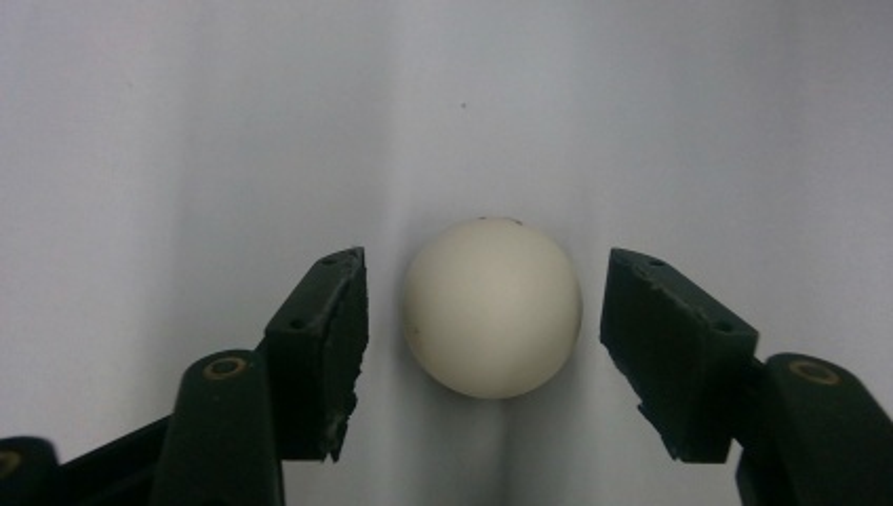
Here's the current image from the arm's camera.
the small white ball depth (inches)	3
